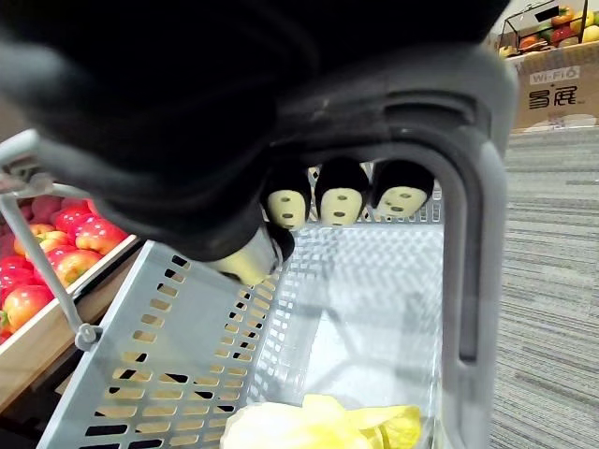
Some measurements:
Estimate how far from the lens the spot at (145, 328) is. ~21.7 centimetres
Depth estimate for the spot at (395, 260), please. ~32.3 centimetres
Straight-line distance, the spot at (150, 406) to the spot at (317, 248)? ~23.9 centimetres
What is the depth separation between the spot at (150, 406) and the spot at (317, 248), the farther of the two? ~15.4 centimetres
depth from camera for the spot at (317, 278) ~34.9 centimetres
